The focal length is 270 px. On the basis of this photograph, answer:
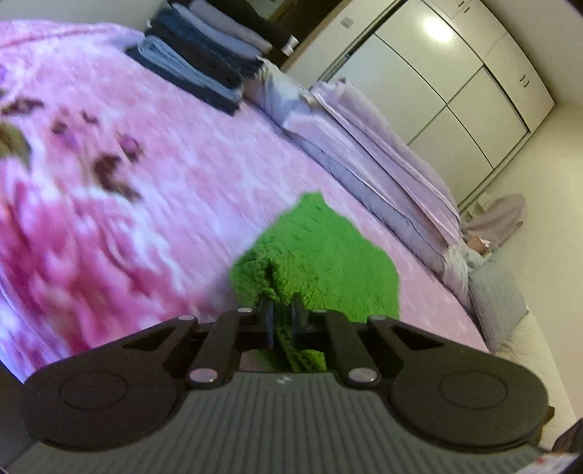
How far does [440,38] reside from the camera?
157.7 centimetres

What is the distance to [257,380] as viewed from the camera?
5.9 centimetres

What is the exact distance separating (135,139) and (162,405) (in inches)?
12.60

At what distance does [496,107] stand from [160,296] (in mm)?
2803

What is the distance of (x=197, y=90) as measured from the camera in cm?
55.5

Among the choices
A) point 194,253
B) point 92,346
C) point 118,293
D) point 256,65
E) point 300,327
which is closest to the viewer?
point 300,327

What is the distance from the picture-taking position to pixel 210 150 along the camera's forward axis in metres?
0.41

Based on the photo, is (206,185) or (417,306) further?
(417,306)

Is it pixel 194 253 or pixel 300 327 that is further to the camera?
pixel 194 253

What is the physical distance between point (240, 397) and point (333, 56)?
2457 mm

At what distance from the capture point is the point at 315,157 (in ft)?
2.66

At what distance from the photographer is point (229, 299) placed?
8.90 inches

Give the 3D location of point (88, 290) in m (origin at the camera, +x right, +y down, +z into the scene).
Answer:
(-0.127, 0.037, 0.140)

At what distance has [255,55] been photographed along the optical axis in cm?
53.4

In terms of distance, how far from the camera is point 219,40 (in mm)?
487

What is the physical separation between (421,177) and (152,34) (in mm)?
874

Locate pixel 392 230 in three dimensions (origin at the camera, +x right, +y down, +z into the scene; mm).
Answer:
(368, -9, 873)

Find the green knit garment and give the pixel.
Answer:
[320, 255]
